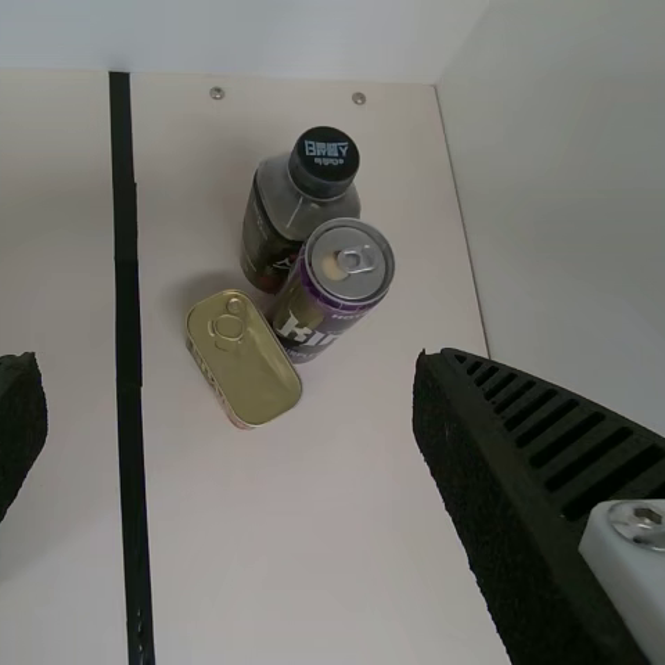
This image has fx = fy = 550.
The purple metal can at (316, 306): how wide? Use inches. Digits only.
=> 2.1
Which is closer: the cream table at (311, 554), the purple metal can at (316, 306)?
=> purple metal can
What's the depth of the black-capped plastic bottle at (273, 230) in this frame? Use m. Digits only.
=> 0.357
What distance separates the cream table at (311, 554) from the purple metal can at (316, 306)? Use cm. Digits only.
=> 20.4
